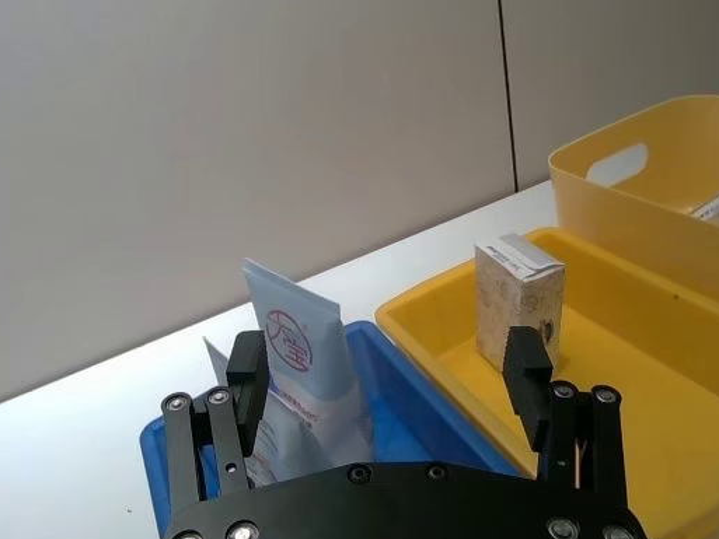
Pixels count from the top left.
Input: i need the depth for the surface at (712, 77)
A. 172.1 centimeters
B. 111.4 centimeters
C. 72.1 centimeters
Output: C.
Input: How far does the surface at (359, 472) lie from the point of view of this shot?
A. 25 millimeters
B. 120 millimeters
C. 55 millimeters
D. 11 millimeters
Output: B.
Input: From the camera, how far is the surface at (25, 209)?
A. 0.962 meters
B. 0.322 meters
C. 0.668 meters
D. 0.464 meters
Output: D.
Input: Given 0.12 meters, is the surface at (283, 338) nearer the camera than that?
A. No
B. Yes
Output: A.
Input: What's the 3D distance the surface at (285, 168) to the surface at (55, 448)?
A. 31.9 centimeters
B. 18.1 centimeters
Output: A.
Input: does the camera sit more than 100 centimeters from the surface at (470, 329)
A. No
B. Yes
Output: A.
